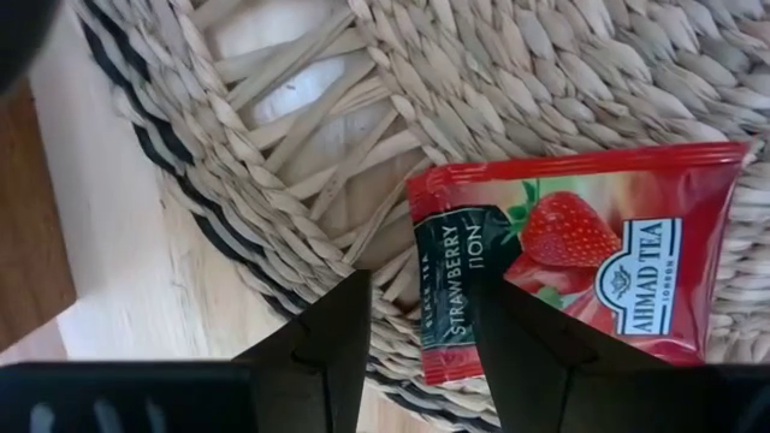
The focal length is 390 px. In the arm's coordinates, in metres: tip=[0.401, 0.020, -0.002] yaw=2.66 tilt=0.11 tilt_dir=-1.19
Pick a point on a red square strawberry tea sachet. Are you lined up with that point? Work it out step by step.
Red square strawberry tea sachet: pixel (575, 265)
Going straight down, the gripper lands at: (423, 289)
Error right in the picture ≈ 0.037 m
Error up in the picture ≈ 0.011 m
Picture right, in the arm's axes = (cos(yaw), sin(yaw)) = (cos(2.66), sin(2.66)) = (-0.886, 0.463)
Picture up, in the arm's axes = (-sin(yaw), cos(yaw)) = (-0.463, -0.886)
Move = error right · picture right + error up · picture up = 0.037 · (-0.886, 0.463) + 0.011 · (-0.463, -0.886) = (-0.038, 0.007) m
Target = tip + move = (0.401, 0.020) + (-0.038, 0.007) = (0.363, 0.027) m
Distance to move = √((-0.038)² + 0.007²) = 0.039 m
Lined up (within 0.02 m)? 0.039 ≥ 0.02, so no
